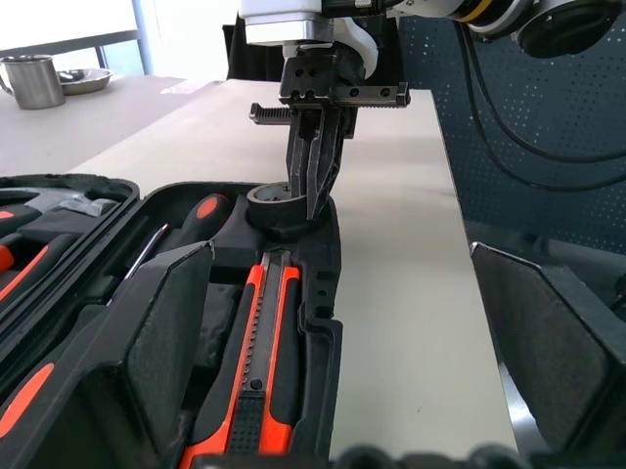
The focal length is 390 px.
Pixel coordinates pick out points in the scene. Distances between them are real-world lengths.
Going straight from point column 555, row 91 to point column 246, row 447 covers 46.0 inches.
Out of point column 246, row 447 and point column 124, row 206, closest to the camera is point column 246, row 447.
The straight-line distance between point column 482, row 261 and point column 124, row 206 is 9.5 inches.
Point column 257, row 216 lies at roughly 9.7 inches from the camera.
Point column 379, row 402 has a depth from the camera of 6.6 inches.
The photo places point column 482, row 261 at a depth of 4.0 inches.
Looking through the camera, point column 555, row 91 is about 38.9 inches away.
The estimated distance from point column 379, row 402 to point column 474, row 14 is 10.5 inches.
